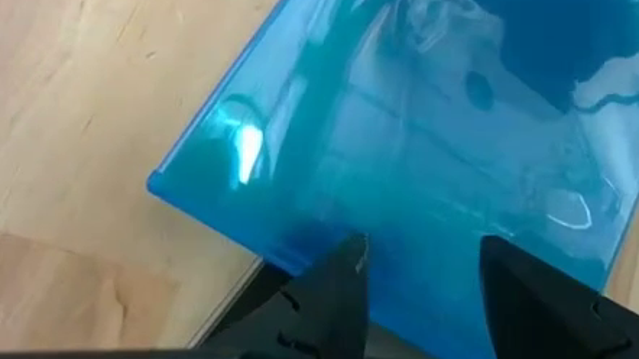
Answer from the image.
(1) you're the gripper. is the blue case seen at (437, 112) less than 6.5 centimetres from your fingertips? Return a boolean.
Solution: true
